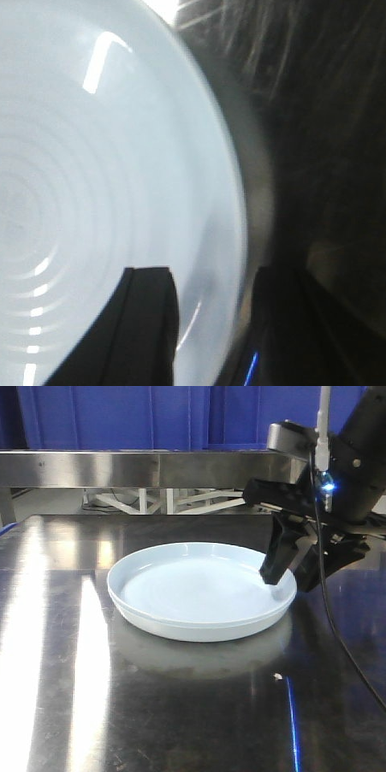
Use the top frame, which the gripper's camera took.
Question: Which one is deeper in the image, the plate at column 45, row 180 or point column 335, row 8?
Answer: plate at column 45, row 180

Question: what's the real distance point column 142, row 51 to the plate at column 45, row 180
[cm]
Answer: 6.0

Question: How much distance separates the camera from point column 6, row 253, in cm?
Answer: 17.1

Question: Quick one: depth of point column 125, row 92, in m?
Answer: 0.146

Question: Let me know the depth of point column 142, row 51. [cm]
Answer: 14.2

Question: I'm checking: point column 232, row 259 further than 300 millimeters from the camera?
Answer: No

